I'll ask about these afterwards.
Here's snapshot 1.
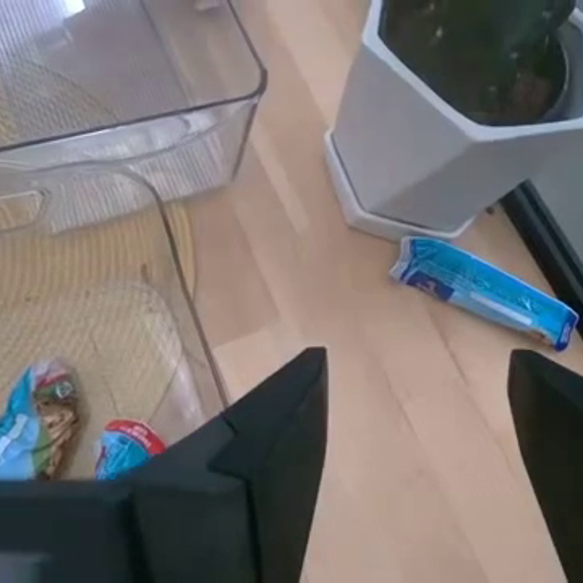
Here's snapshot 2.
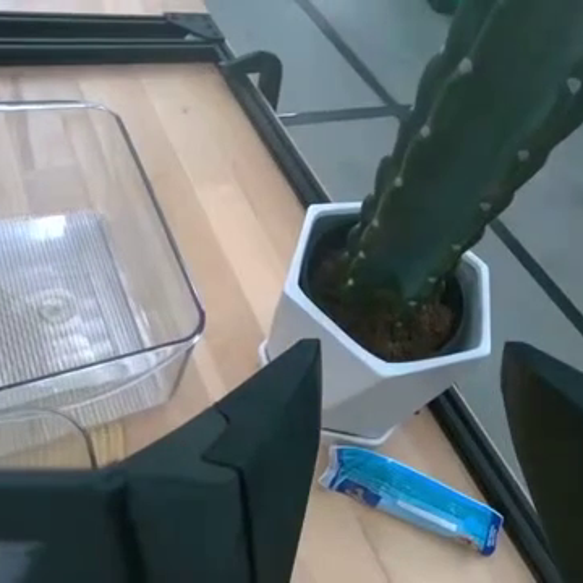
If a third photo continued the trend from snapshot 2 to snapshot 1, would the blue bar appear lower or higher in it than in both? Higher
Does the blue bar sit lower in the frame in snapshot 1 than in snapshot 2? No
